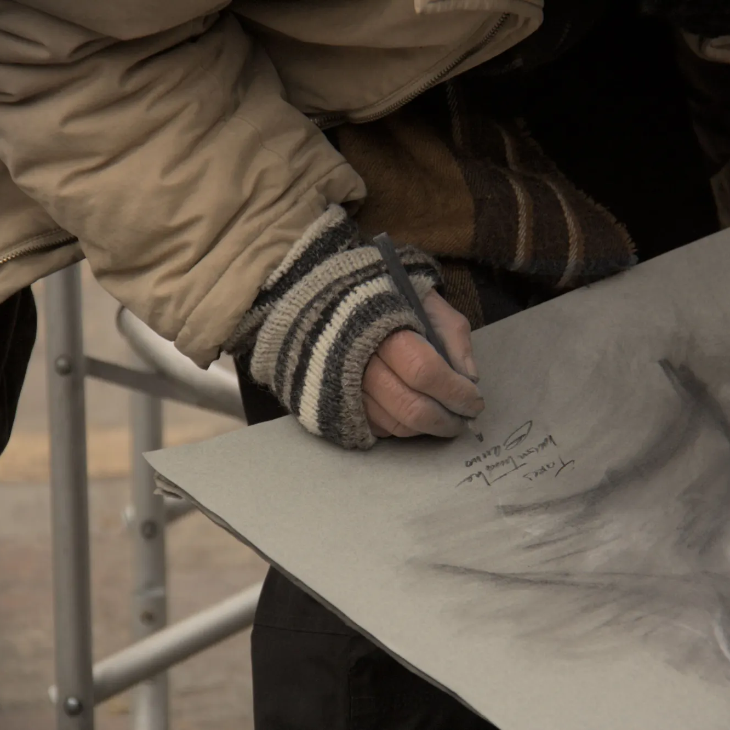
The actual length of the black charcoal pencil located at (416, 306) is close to 0.15 meters.
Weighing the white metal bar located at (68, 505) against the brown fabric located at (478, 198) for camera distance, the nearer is the brown fabric.
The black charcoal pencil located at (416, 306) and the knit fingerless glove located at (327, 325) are 0.06 meters apart.
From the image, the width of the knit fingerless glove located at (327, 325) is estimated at 0.11 meters.
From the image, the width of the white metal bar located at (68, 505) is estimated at 0.03 meters.
